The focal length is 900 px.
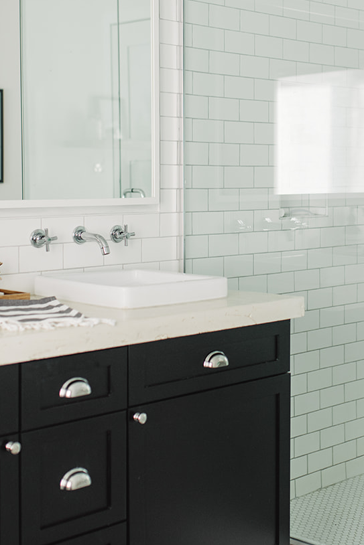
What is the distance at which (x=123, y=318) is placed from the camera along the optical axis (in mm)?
2460

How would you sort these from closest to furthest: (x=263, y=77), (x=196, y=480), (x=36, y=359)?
1. (x=36, y=359)
2. (x=196, y=480)
3. (x=263, y=77)

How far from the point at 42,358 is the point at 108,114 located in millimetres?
1173

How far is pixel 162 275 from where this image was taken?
3091 millimetres

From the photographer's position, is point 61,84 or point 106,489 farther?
point 61,84

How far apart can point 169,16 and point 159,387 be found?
151 cm

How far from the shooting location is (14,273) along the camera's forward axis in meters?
2.93

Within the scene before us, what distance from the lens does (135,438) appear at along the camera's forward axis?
2470 millimetres

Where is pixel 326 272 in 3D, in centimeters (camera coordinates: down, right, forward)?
(0, 49, 304)

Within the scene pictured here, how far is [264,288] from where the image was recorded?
10.5 feet

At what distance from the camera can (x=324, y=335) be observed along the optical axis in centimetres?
307

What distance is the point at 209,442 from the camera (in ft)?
8.78

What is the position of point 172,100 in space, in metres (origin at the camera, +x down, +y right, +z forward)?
(-0.65, -0.04, 3.36)

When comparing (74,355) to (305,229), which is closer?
(74,355)

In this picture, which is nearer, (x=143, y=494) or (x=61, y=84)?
(x=143, y=494)

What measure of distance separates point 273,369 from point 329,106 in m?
0.88

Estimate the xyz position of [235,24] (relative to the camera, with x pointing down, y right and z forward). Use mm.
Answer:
(-895, 192, 3182)

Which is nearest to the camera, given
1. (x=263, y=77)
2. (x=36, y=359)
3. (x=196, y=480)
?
(x=36, y=359)

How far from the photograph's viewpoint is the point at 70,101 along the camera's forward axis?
9.87ft

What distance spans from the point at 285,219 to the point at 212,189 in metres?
0.36

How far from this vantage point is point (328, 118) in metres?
2.93

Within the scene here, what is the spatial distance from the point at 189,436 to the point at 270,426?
360 mm

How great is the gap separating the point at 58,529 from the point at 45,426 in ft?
0.88
